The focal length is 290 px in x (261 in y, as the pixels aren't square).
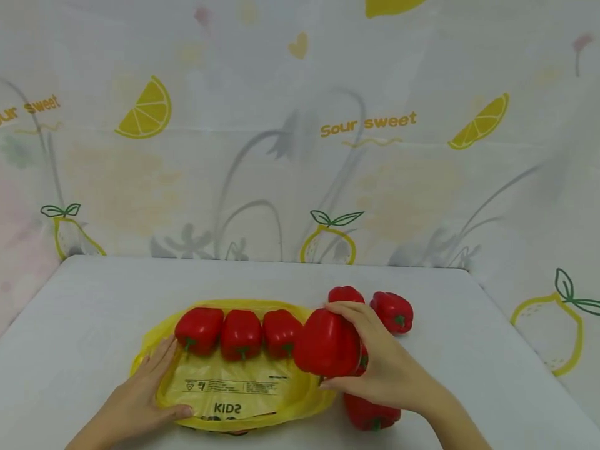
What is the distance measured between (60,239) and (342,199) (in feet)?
2.102

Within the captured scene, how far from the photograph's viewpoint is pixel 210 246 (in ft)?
2.180

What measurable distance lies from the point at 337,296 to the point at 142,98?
517 mm

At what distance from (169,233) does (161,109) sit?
290 millimetres

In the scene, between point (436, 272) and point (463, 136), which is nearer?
point (463, 136)

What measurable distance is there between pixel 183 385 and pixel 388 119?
1.930 feet

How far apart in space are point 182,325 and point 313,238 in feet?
1.121

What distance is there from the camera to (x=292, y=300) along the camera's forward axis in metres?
0.626

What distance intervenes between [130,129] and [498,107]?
0.630 m

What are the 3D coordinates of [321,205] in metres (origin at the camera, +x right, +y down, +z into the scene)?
(0.046, -0.047, 0.637)

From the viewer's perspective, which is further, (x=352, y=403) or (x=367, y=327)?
(x=352, y=403)

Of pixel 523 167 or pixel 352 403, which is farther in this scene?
pixel 523 167

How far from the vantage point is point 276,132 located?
0.521 metres

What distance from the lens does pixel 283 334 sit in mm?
473

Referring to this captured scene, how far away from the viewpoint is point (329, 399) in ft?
1.400

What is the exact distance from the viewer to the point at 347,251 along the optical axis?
2.340ft

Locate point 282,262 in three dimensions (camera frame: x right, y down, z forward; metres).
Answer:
(-0.044, 0.101, 0.717)

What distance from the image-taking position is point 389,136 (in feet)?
1.757

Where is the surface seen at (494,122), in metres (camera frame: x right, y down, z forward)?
(0.340, -0.202, 0.556)

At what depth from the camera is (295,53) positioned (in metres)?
0.439

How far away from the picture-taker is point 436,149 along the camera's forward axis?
566 mm

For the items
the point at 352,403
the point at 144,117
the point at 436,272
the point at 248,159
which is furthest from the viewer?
the point at 436,272

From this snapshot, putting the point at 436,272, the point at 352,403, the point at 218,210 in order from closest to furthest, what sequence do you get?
1. the point at 352,403
2. the point at 218,210
3. the point at 436,272
